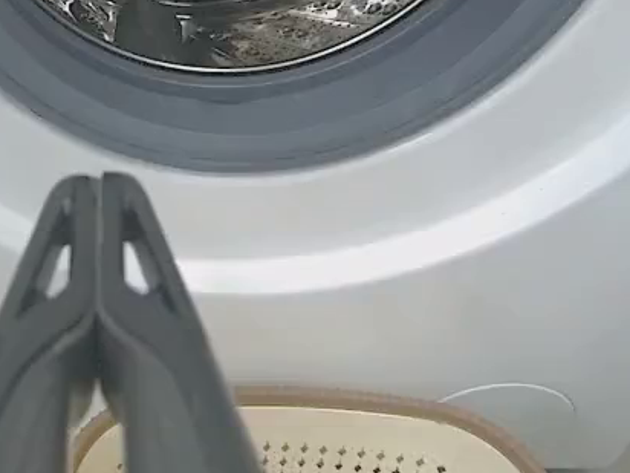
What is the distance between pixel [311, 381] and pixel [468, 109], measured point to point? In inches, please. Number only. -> 8.7
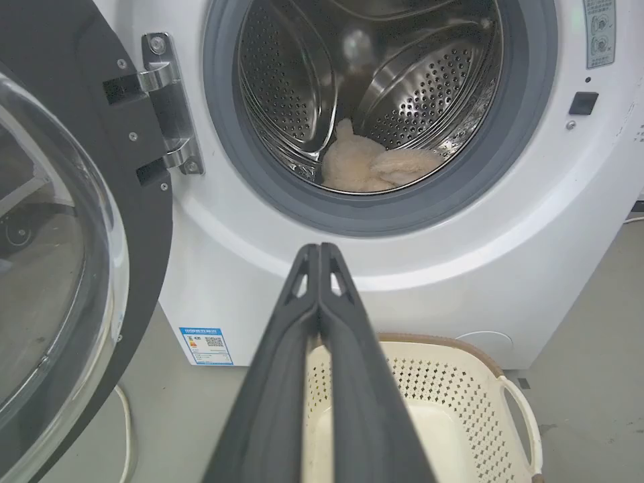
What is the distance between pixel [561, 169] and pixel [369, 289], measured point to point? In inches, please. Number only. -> 10.7
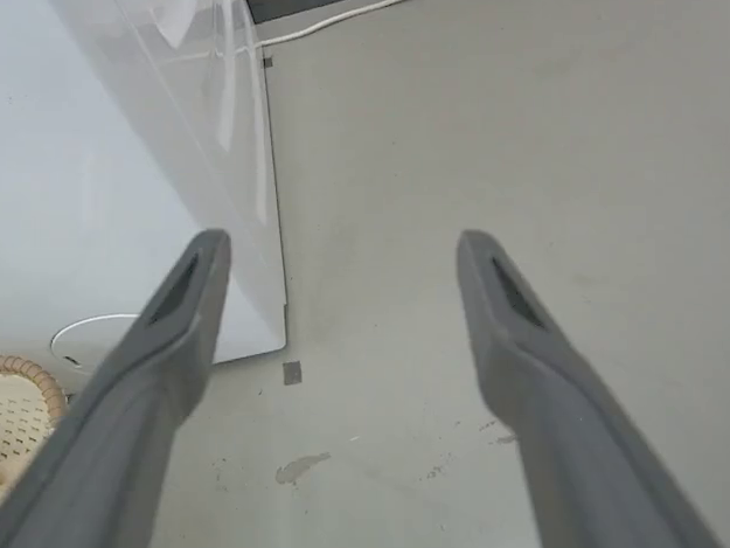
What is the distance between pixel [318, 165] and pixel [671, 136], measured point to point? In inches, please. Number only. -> 14.4
